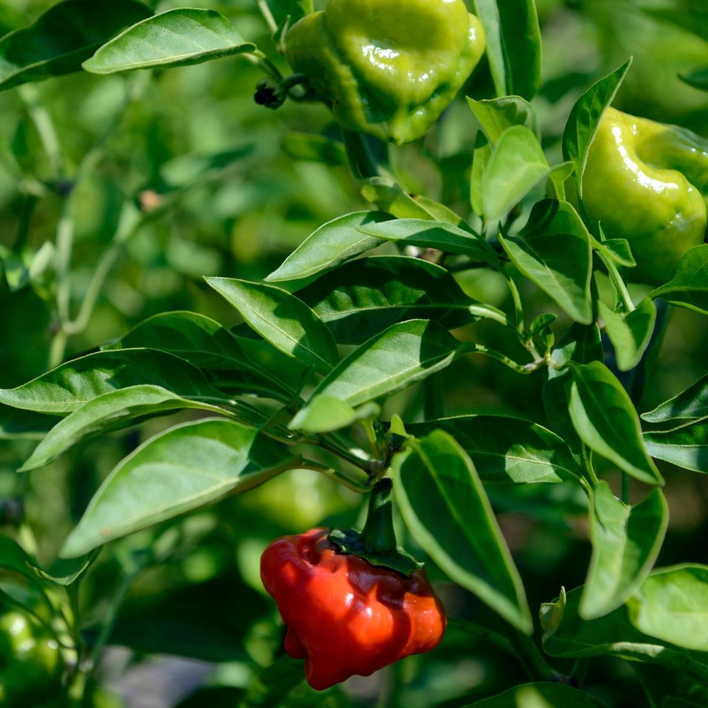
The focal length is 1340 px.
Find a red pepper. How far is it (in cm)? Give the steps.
Pixel: (347, 609)
Edges: (261, 569), (435, 645)
Size in pixels = sqrt((435 - 261)^2 + (645 - 569)^2) = 190 px
Physical size: about 5.1 cm
Distance from the camera = focal length * physical size / size in pixels = 1340 * 5.1 / 190 = 36.0 cm
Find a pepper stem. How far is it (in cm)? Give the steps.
Pixel: (379, 520)
Edges: (377, 552), (383, 479)
Size in pixels = sqrt((383 - 377)^2 + (552 - 479)^2) = 73 px
Physical size: about 2.1 cm
Distance from the camera = focal length * physical size / size in pixels = 1340 * 2.1 / 73 = 38.5 cm
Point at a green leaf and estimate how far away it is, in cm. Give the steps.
Pixel: (176, 478)
Edges: (61, 552), (269, 439)
Size in pixels = sqrt((269 - 61)^2 + (552 - 439)^2) = 237 px
Physical size: about 5.5 cm
Distance from the camera = focal length * physical size / size in pixels = 1340 * 5.5 / 237 = 31.1 cm
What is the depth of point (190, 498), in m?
0.307
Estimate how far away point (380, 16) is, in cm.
35.9
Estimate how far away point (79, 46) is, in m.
0.388
